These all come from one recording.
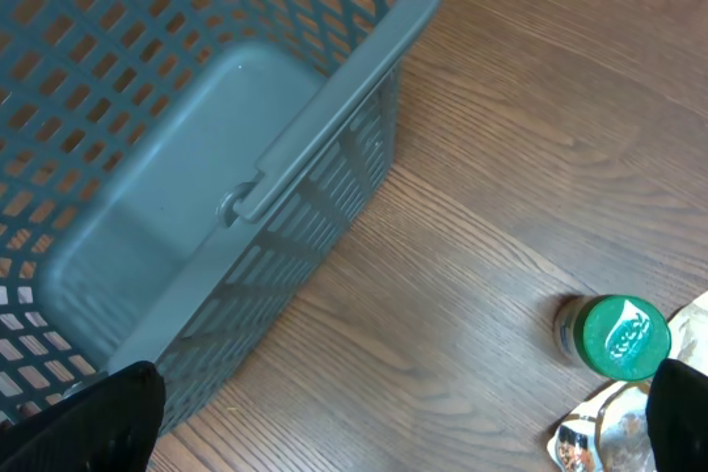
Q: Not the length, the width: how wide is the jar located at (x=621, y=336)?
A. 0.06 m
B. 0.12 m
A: A
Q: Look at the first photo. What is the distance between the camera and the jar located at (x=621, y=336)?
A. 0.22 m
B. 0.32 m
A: B
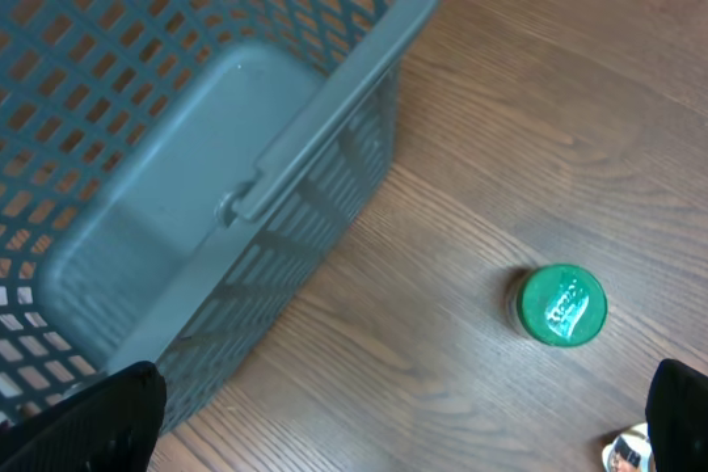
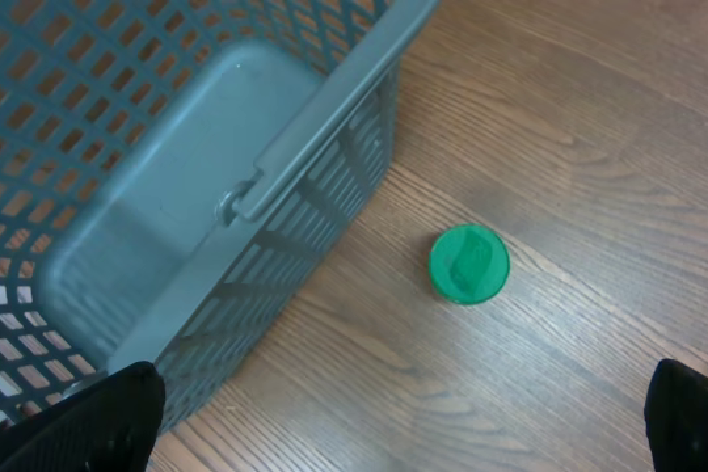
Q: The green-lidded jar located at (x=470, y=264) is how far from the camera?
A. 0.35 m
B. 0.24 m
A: A
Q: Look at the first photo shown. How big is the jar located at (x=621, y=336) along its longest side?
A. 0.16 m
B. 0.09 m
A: B
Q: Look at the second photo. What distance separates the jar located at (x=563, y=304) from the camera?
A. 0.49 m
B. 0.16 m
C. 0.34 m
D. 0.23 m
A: C
